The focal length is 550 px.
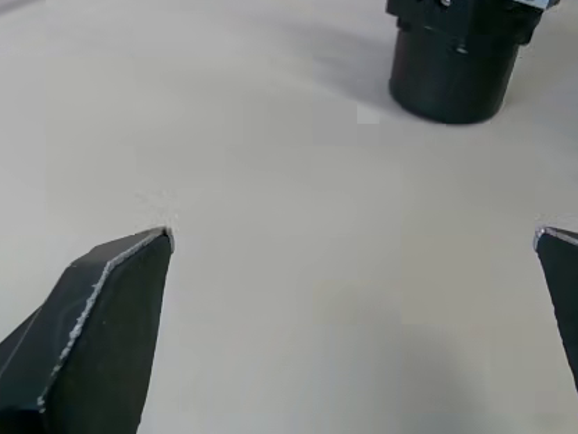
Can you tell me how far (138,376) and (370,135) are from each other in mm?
146

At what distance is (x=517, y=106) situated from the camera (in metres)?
0.225

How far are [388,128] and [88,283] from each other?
0.158m

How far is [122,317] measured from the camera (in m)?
0.077

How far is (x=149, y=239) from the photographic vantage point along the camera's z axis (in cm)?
9.0

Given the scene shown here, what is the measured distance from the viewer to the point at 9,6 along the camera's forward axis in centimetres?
27.4

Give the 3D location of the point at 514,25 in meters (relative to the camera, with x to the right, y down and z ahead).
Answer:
(0.076, -0.065, 0.180)

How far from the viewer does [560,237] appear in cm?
9.2

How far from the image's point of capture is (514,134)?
212 millimetres

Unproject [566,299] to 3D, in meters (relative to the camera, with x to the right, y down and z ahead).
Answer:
(0.046, 0.014, 0.089)

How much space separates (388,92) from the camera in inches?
9.01

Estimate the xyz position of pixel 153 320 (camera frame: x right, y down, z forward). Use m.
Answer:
(-0.022, 0.017, 0.092)

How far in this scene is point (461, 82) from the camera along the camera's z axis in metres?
0.194

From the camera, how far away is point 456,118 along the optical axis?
0.678 feet
